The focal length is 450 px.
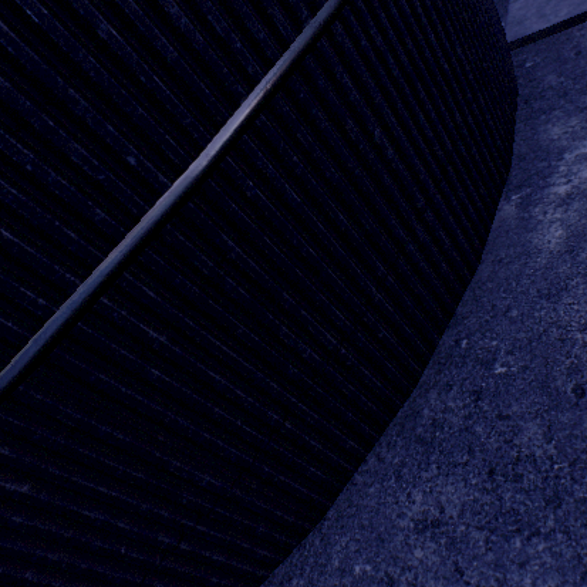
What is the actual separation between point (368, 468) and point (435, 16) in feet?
13.6

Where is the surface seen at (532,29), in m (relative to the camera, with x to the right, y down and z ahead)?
(3.48, -3.87, 6.34)

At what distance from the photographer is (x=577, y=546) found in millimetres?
3063

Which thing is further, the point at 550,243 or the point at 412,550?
the point at 550,243

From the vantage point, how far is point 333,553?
13.1ft

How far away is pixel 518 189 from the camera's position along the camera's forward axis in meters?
5.01

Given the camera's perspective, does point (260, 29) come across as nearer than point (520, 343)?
Yes

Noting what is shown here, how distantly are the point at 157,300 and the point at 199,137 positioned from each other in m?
1.00

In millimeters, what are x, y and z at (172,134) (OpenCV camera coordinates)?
(-675, -895, 2485)

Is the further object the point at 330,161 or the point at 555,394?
the point at 555,394

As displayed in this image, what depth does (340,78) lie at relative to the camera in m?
3.15

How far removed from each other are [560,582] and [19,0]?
442 cm

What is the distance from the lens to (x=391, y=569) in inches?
144

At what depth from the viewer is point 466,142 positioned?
14.6 feet

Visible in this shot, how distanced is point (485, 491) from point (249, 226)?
2676 millimetres

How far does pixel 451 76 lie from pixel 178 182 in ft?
10.0

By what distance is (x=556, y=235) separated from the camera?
4.41 m

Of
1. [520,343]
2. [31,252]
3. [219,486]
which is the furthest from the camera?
[520,343]

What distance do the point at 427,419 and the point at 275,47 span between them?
10.8 ft

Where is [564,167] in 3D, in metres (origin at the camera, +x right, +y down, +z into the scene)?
(2.93, -1.38, 4.80)

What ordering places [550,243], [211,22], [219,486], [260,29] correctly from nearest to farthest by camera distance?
[211,22], [260,29], [219,486], [550,243]

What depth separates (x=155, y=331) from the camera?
111 inches

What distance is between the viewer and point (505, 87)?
5.44 m
